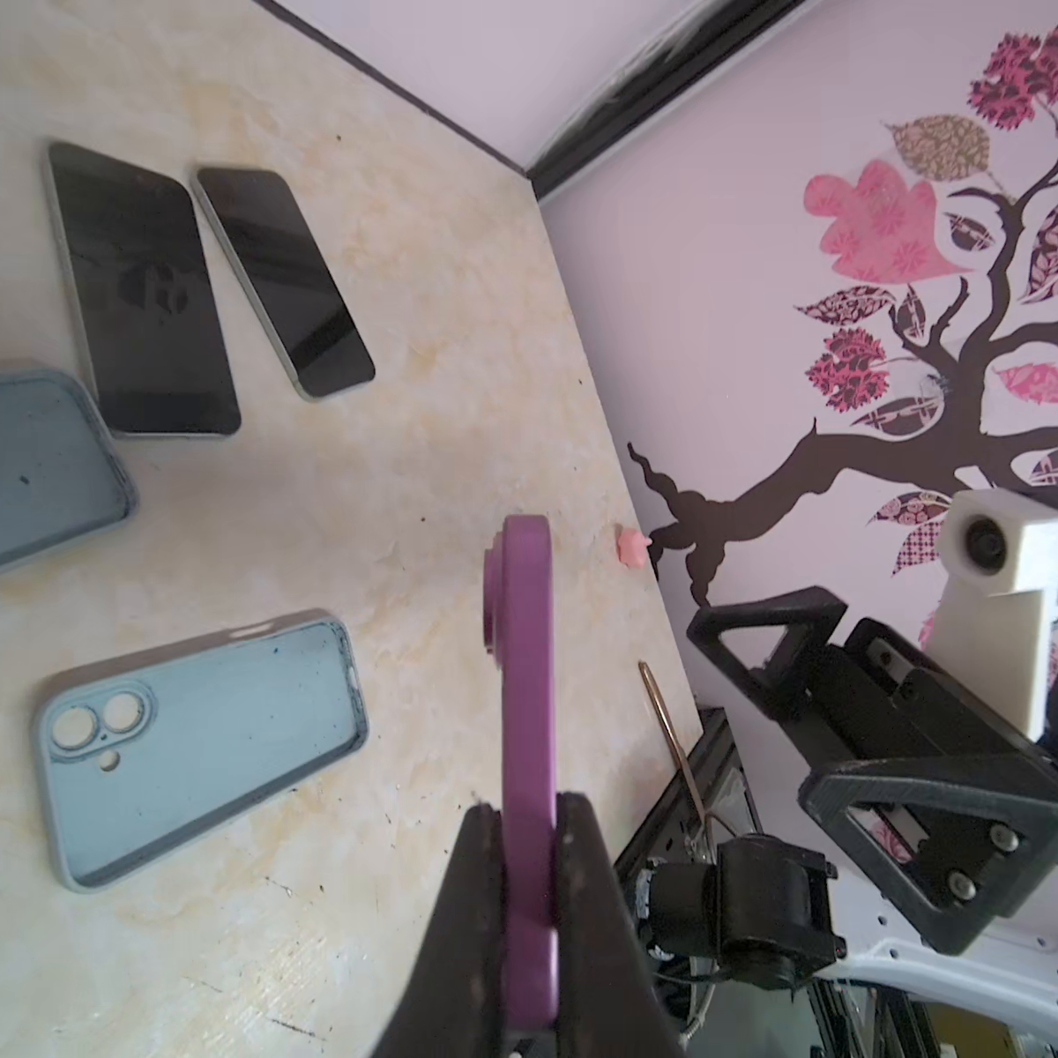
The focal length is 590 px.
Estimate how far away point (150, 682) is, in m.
0.27
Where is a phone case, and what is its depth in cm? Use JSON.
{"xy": [249, 714], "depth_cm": 29.8}
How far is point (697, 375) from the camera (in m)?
0.76
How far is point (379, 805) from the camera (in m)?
0.34
